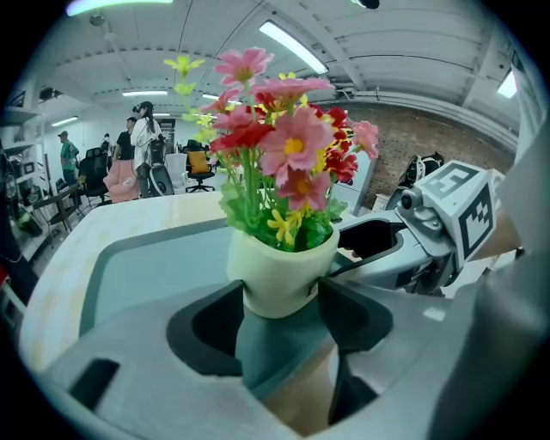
depth of the point at (392,150)
(in centimeters) Roughly is fine. Don't use digits.
One hundred eighty-one centimetres
camera to the point at (205,247) distance pls
(in centimeters) Roughly is fine. Don't use digits.
Eighteen centimetres
What's the distance from my viewpoint to the point at (361,119)? (in centimeters) Roughly is fine. Don't use digits.
Two hundred six centimetres
What's the distance to the point at (357,118) from the camera position? (in centimeters) Roughly is fine. Don't use digits.
Two hundred ten centimetres
Depth check: is the point at (168,210) in front of the point at (382,170) from the camera's point of view? Yes or no?
Yes
what's the real distance the point at (205,247) to the point at (361,119)
(in centimeters) Roughly is fine. Don't use digits.
Three hundred thirty-seven centimetres
